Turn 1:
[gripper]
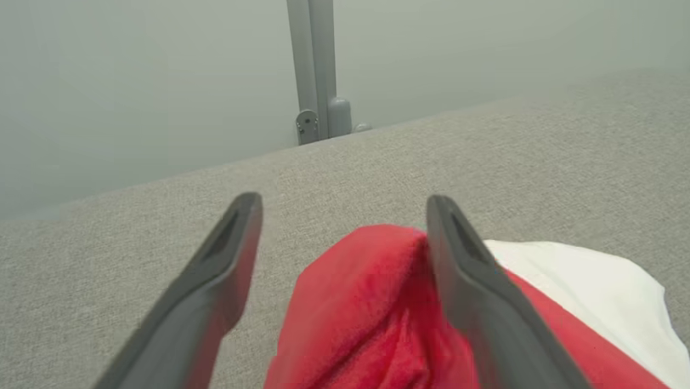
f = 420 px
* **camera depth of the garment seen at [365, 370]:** 11.1 centimetres
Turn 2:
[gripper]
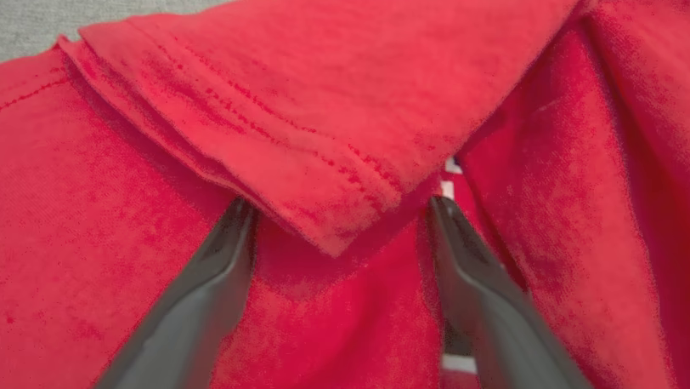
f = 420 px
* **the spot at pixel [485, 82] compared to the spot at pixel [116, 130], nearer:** The spot at pixel [485, 82]
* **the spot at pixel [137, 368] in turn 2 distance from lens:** 6.1 centimetres
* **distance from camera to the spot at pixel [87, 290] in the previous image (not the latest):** 25.1 centimetres
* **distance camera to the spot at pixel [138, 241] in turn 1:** 28.5 centimetres
